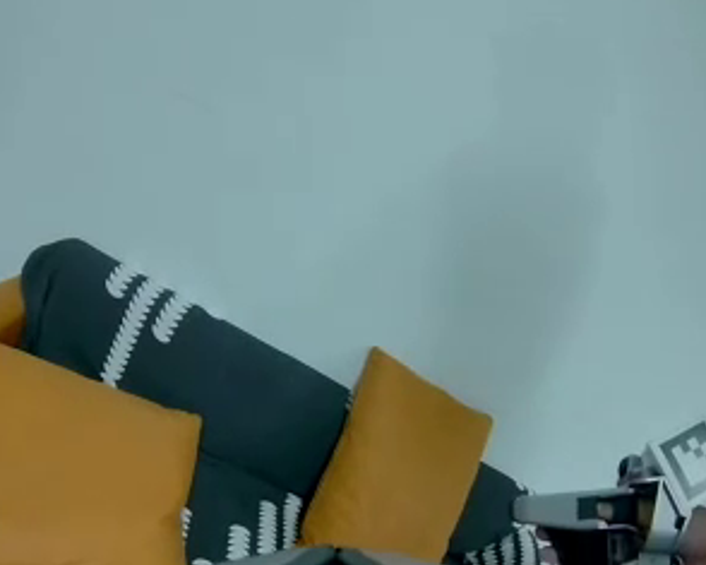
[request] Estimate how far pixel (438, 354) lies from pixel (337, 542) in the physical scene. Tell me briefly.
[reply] The distance from pixel (337, 542) to pixel (438, 354) is 47.9 centimeters.
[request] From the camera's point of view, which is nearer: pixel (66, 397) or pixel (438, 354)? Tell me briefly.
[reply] For pixel (66, 397) versus pixel (438, 354), closer to the camera is pixel (66, 397).
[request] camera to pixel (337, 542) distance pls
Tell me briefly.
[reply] The depth of pixel (337, 542) is 58.2 centimeters.
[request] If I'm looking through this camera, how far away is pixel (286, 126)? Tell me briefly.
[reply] Pixel (286, 126) appears at a camera distance of 67.9 centimeters.
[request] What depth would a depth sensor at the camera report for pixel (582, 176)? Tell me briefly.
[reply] From the lens, pixel (582, 176) is about 75.6 centimeters away.
